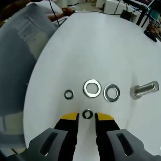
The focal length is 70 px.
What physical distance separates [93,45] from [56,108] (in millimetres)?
168

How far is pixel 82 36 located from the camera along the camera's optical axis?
18.1cm

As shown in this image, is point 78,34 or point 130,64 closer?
point 130,64

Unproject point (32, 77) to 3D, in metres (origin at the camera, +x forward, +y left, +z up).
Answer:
(0.151, 0.121, 0.009)

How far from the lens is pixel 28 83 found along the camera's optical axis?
147 mm

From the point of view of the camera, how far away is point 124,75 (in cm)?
13.6

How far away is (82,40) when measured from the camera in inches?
6.90

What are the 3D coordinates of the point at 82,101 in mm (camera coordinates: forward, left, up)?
(127, -3, -38)

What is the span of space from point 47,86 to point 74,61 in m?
0.082

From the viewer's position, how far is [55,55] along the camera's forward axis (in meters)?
0.165

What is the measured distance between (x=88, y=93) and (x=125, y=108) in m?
0.084

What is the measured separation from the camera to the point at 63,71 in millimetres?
148

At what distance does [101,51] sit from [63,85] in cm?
11.8

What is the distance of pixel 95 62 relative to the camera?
0.491 feet

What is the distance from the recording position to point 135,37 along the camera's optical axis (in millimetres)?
181

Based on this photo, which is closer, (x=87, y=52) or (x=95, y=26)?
(x=87, y=52)

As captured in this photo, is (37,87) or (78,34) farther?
(78,34)

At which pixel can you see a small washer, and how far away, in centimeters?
(87, 114), 11.8 centimeters
